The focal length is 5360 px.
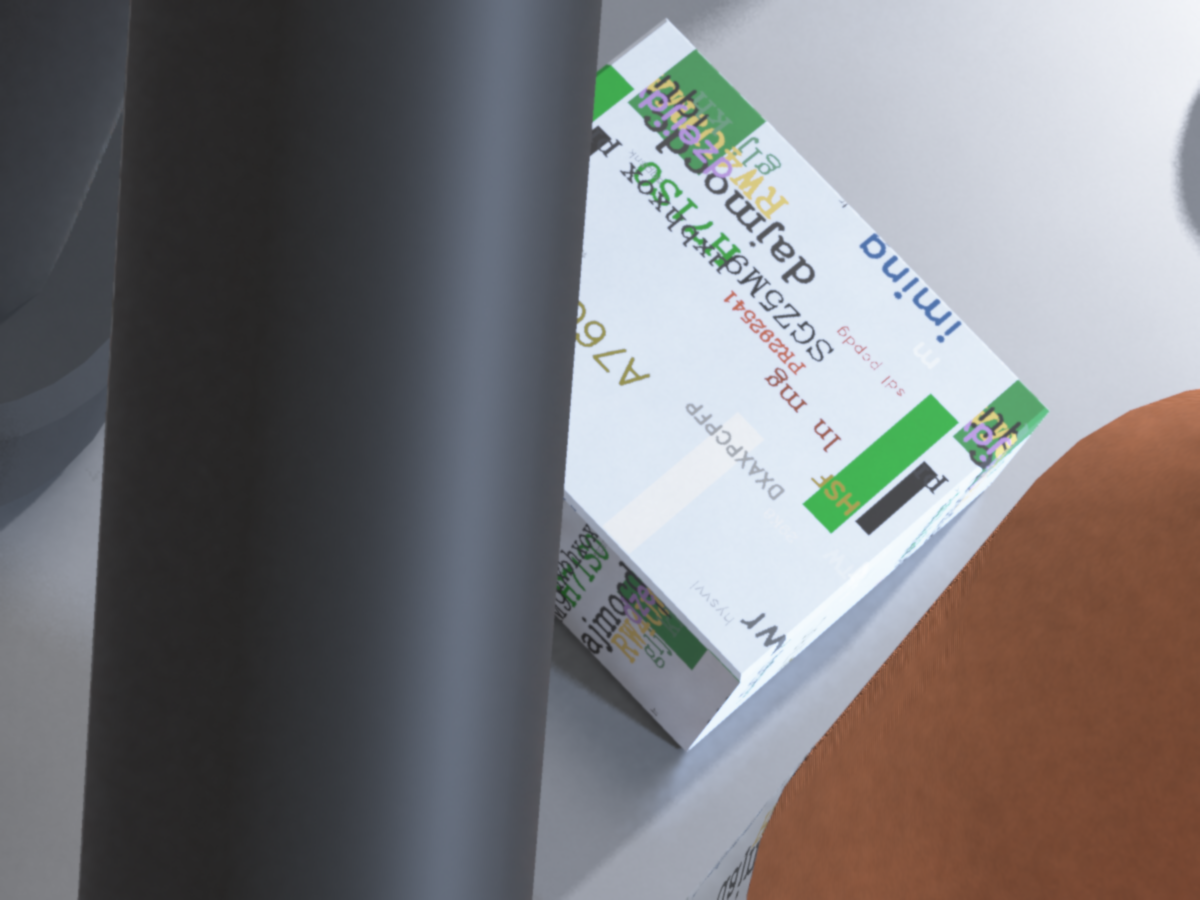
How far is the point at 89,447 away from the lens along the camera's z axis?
819 millimetres

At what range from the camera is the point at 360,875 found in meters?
0.518

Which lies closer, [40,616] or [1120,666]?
[1120,666]

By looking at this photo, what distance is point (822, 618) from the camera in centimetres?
82.0

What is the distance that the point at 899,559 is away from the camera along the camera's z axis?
84.2cm

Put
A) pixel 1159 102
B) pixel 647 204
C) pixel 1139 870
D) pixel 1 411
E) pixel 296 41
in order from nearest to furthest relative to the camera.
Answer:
pixel 296 41
pixel 1139 870
pixel 1 411
pixel 647 204
pixel 1159 102

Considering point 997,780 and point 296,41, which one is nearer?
point 296,41

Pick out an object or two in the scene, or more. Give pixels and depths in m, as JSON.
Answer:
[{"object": "box", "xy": [747, 397], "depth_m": 0.821}]

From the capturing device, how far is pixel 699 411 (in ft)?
2.683

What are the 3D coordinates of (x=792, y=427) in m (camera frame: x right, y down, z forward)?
(0.030, -0.003, 0.821)

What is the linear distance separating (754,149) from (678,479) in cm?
6.1

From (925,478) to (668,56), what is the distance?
80mm

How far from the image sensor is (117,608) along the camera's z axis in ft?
1.717

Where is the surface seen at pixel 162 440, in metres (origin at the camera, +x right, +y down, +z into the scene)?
(-0.042, -0.001, 0.514)

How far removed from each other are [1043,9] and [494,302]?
0.407 metres

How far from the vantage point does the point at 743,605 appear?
80.5cm

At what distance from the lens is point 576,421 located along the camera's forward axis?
31.93 inches

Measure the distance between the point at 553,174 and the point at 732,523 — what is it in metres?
0.302
